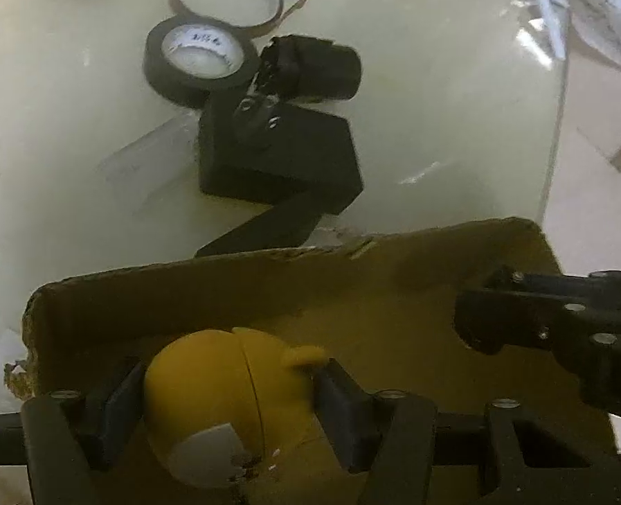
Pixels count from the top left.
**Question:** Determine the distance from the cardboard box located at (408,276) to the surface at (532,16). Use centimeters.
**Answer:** roughly 50.4 cm

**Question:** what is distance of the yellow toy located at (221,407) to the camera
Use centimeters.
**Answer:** It's roughly 12.7 cm from the lens.

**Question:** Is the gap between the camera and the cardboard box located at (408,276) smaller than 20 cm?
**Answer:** nope

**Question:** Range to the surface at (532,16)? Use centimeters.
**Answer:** That's 57.1 cm.

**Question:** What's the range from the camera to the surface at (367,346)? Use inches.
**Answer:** It's about 10.3 in away.

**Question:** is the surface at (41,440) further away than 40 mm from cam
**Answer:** yep

